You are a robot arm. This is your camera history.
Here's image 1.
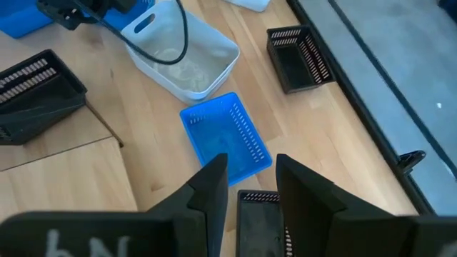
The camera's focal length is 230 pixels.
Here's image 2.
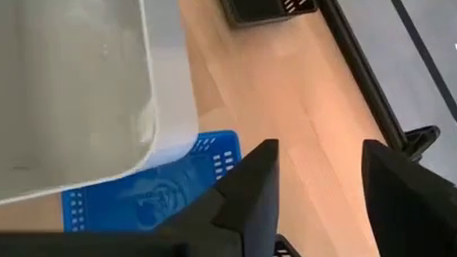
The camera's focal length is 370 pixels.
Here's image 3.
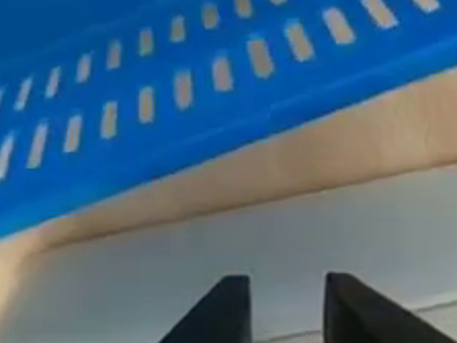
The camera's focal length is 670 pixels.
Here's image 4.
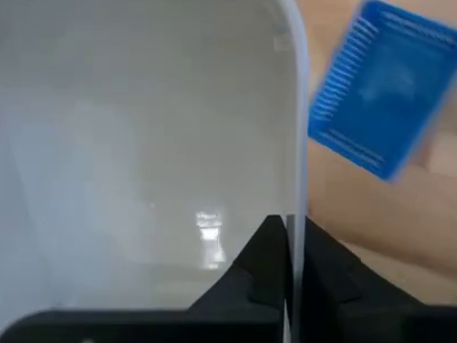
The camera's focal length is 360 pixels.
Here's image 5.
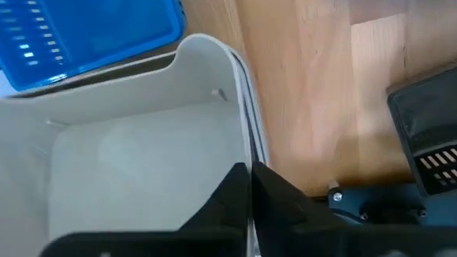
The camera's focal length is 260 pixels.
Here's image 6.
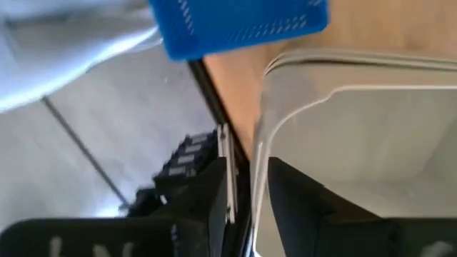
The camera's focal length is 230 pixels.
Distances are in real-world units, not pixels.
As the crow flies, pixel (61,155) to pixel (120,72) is 121cm.
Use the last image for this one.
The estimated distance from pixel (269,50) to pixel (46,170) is 274cm.
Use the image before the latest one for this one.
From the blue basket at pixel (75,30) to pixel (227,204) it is 31cm.
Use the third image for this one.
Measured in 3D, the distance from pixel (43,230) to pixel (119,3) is 8cm.
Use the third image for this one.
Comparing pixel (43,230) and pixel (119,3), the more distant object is pixel (43,230).
